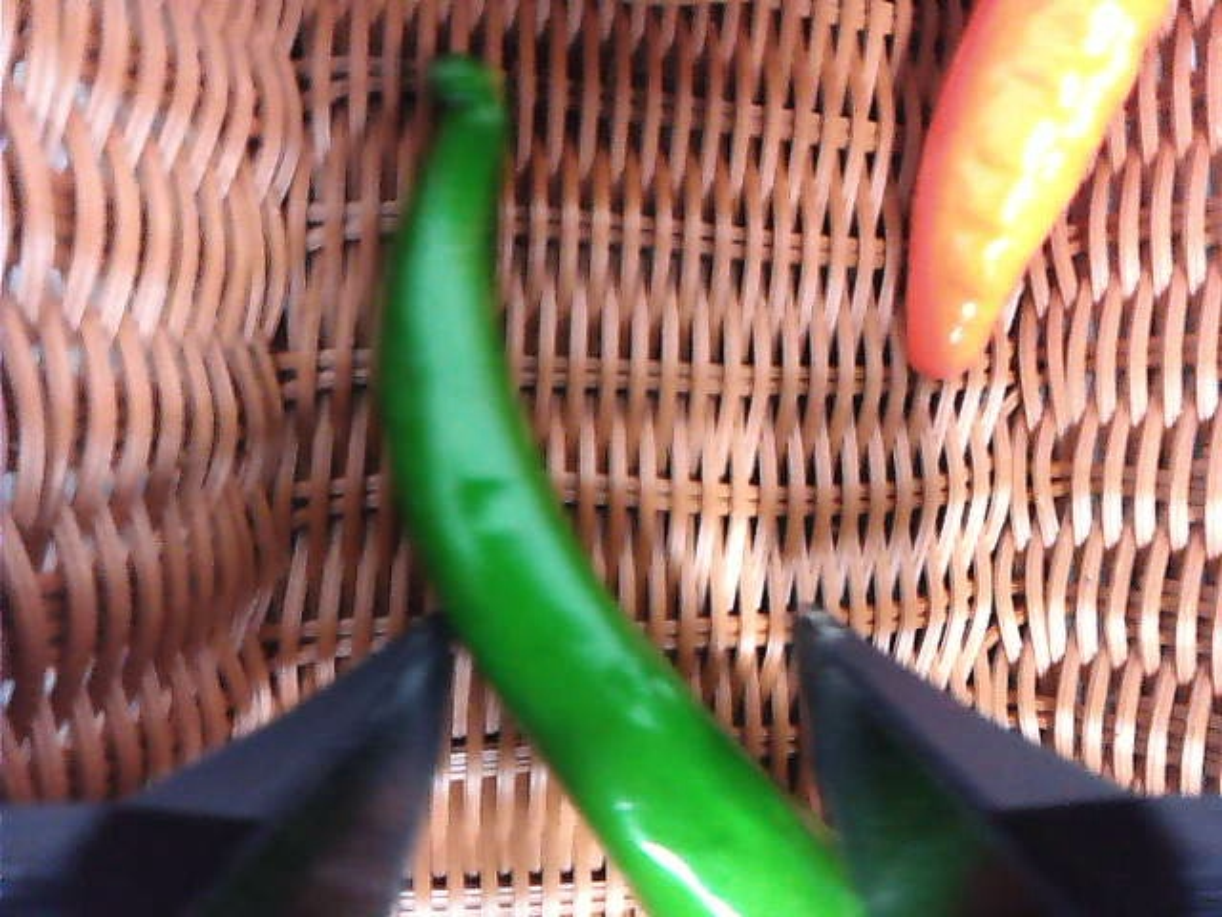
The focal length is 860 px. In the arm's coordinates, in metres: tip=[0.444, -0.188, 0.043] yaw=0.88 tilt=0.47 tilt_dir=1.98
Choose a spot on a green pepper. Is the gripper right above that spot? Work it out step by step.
Green pepper: at (535, 614)
Going straight down, the gripper lands at: (624, 635)
Error right in the image ≈ -0.014 m
Error up in the image ≈ 0.005 m
Image right, in the arm's axes = (cos(yaw), sin(yaw)) = (cos(0.88), sin(0.88)) = (0.637, 0.771)
Image up, in the arm's axes = (-sin(yaw), cos(yaw)) = (-0.771, 0.637)
Move = error right × image right + error up × image up = -0.014 × (0.637, 0.771) + 0.005 × (-0.771, 0.637) = (-0.013, -0.008) m
Target = tip + move = (0.444, -0.188) + (-0.013, -0.008) = (0.431, -0.196) m
Distance to move = √((-0.013)² + (-0.008)²) = 0.015 m
Lined up (within 0.02 m)? 0.015 < 0.02, so yes
